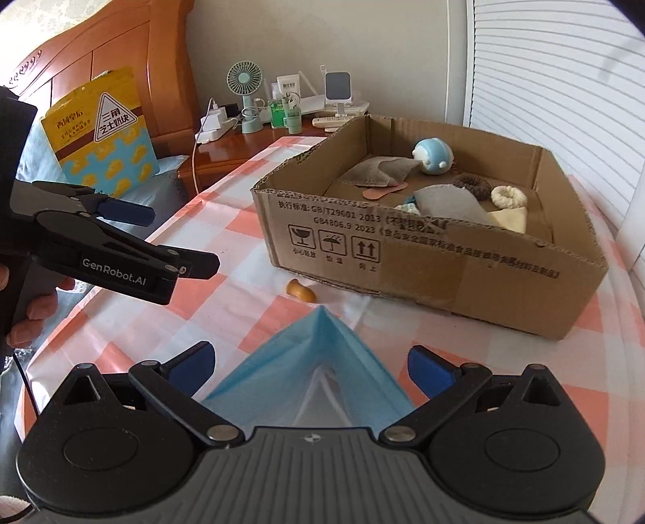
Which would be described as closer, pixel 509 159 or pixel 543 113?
pixel 509 159

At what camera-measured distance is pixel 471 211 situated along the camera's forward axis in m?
0.23

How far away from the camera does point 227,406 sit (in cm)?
15.0

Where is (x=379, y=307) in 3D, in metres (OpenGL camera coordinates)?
(0.050, -0.023, -0.221)

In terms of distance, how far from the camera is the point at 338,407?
0.509ft

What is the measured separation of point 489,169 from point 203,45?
0.95 metres

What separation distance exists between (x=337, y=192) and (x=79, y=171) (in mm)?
639

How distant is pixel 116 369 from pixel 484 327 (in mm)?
290

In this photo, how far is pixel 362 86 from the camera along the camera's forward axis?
0.83 metres

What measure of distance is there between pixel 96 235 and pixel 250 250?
0.17 metres

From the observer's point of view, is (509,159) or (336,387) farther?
(509,159)

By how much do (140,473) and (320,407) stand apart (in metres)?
0.13

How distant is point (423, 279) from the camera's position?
19.3 centimetres

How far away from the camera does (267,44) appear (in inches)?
29.01

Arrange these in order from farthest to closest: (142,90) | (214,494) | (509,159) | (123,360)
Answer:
(142,90) → (509,159) → (123,360) → (214,494)

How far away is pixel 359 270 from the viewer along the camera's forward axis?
0.22 metres

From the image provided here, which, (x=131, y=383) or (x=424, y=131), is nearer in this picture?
(x=131, y=383)

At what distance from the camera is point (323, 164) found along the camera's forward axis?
0.29 meters

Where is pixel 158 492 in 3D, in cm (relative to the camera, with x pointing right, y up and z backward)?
(-2.7, -3.7, -3.7)

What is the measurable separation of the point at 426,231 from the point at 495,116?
2.447ft

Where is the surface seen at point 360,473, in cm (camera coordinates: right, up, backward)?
(0.9, -3.5, -4.5)

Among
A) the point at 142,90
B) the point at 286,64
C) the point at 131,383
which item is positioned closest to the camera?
the point at 131,383

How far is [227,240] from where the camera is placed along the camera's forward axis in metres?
0.30
